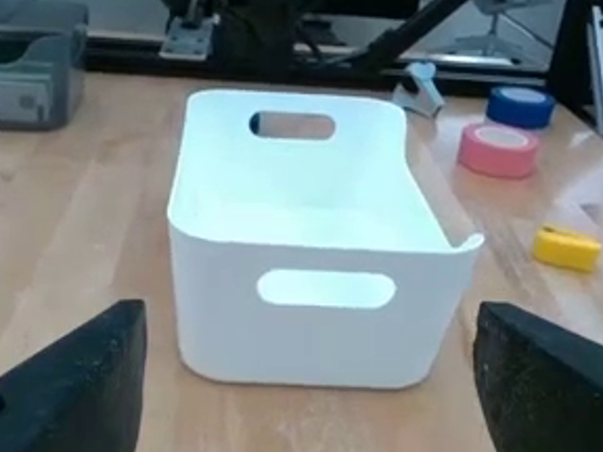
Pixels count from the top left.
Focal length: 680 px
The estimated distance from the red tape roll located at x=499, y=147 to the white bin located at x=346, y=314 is 13 in.
